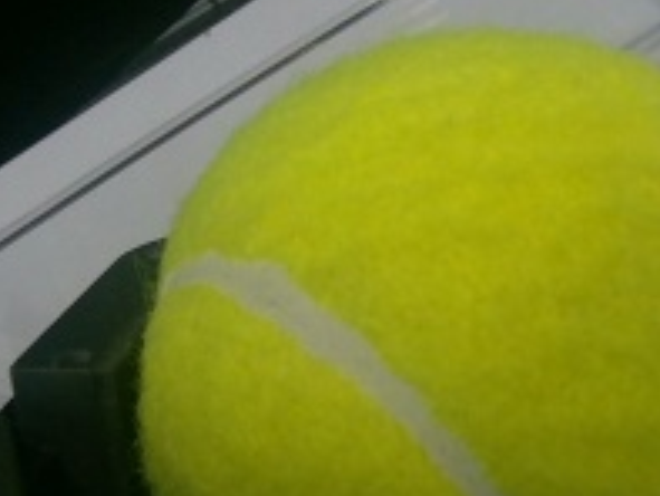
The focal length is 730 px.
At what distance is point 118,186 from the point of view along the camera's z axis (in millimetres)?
205

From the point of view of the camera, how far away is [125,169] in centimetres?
20.2

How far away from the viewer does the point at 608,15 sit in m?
0.240

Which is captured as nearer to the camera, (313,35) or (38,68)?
(313,35)

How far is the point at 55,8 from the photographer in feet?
4.051

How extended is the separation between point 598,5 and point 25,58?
1.211 m

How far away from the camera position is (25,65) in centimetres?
127.9

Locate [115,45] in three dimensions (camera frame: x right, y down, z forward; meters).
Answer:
(-0.366, -0.349, 1.332)

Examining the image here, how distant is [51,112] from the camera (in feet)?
4.491

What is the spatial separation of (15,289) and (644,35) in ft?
0.698

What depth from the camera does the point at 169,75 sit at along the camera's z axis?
32.9cm

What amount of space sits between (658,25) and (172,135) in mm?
163

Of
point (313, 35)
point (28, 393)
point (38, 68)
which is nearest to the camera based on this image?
point (28, 393)

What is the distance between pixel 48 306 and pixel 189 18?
123.9 cm

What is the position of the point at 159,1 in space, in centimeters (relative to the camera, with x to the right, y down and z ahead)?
(-28.7, -42.0, 131.0)

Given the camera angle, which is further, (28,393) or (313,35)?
(313,35)

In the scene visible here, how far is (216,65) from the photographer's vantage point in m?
0.322

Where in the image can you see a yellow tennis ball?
(487, 363)
